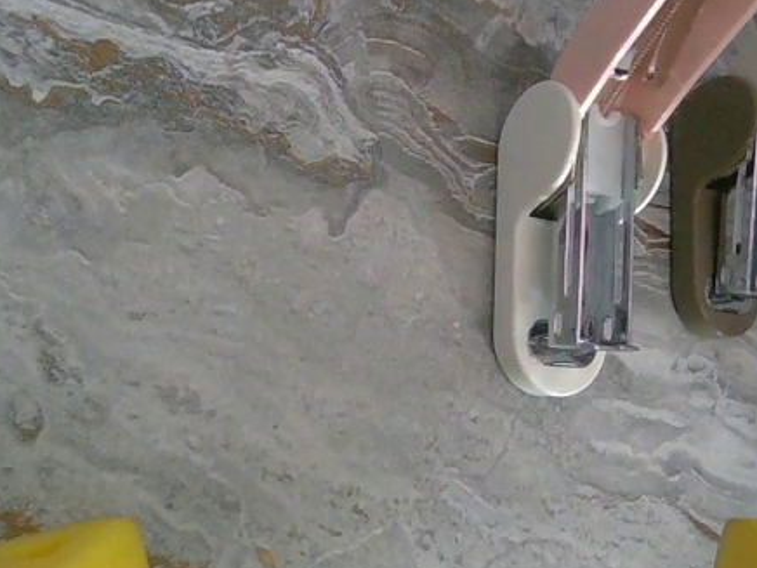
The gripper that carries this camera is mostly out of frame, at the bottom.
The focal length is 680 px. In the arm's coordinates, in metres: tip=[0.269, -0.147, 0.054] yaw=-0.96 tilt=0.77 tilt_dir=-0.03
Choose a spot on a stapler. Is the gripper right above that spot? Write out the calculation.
Stapler: pixel (582, 139)
Spot straight below the gripper: (319, 514)
Error right in the image ≈ 0.047 m
Error up in the image ≈ 0.074 m
Image right, in the arm's axes = (cos(yaw), sin(yaw)) = (cos(-0.96), sin(-0.96)) = (0.574, -0.819)
Image up, in the arm's axes = (-sin(yaw), cos(yaw)) = (0.819, 0.574)
Move = error right × image right + error up × image up = 0.047 × (0.574, -0.819) + 0.074 × (0.819, 0.574) = (0.088, 0.004) m
Goal = tip + move = (0.269, -0.147) + (0.088, 0.004) = (0.357, -0.143) m
Length of the move = √(0.088² + 0.004²) = 0.088 m
Lined up (within 0.02 m)? 0.088 ≥ 0.02, so no
